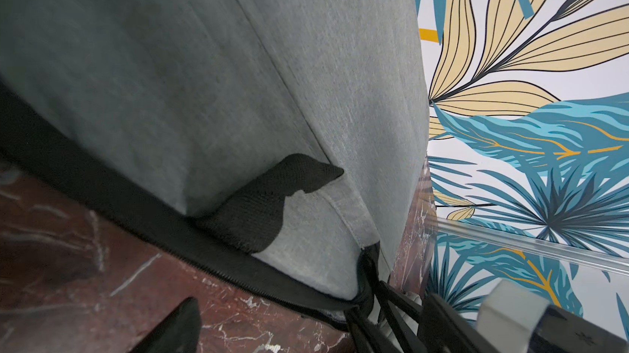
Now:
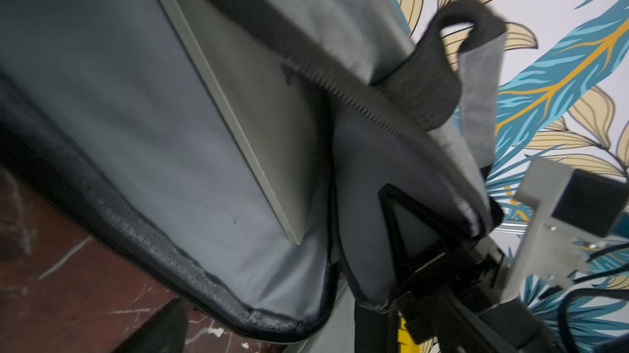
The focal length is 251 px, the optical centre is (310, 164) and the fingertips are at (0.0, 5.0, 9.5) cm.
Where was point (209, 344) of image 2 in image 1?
out of view
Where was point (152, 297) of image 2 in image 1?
[214, 314]
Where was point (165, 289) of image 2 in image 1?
[227, 304]
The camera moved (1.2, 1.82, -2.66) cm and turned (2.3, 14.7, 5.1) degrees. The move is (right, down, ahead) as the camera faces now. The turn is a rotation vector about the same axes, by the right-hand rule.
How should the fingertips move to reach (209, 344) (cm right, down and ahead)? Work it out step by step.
Same point in image 1: out of view, so can't triangulate
Depth ≈ 19.7 cm
Right of the camera ≈ -8.0 cm
Down from the camera ≈ 13.3 cm
From the fingertips = (right, down, depth) - fingertips = (-8.0, 13.3, 19.7) - (0.0, 5.0, 9.5) = (-8.0, 8.3, 10.2) cm
Would closing now pinch that exact spot? no
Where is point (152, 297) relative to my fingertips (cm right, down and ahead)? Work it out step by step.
Same point in image 1: (214, 314)
Lens distortion: small
With the camera's turn undone = (214, 314) rotated by (-2.3, -14.7, -5.1) degrees = (144, 364)
Shift in y = 364 - 297 = 67 px
Pixels from centre = 364 - 164 = 200 px
Depth = (focal length · move down - pixels from centre · move ahead) / shift = (251 · 1.82 - 200 · (-2.66)) / 67 = (456.82 - (-532)) / 67 = 988.82 / 67 = 14.8 cm
Right of the camera ≈ -9.3 cm
Down from the camera ≈ 7.4 cm
From the fingertips = (right, down, depth) - fingertips = (-9.3, 7.4, 14.8) - (0.0, 5.0, 9.5) = (-9.3, 2.4, 5.3) cm
Would closing now pinch that exact spot? no
